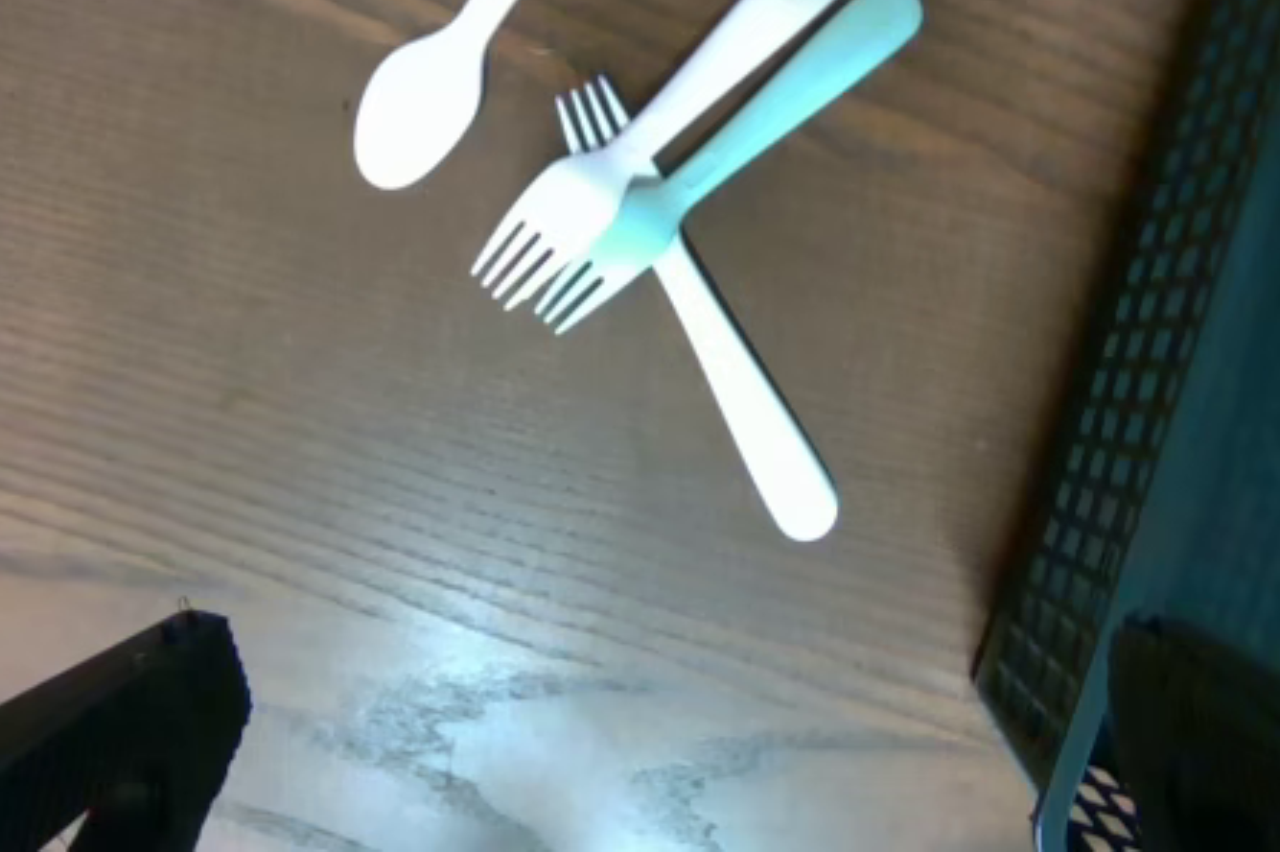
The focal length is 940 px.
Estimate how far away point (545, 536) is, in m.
0.302
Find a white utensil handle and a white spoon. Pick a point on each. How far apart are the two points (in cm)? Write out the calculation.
White utensil handle: pixel (789, 476), depth: about 30.5 cm
White spoon: pixel (418, 105), depth: about 29.5 cm
Gap across the image: about 16.8 cm
Depth gap = 30.5 - 29.5 = 1.0 cm
Straight-line distance = sqrt(gap across the image^2 + depth gap^2) = sqrt(16.8^2 + 1.0^2) = 16.8 cm
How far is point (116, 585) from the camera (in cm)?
29.4
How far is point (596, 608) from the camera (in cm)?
30.3
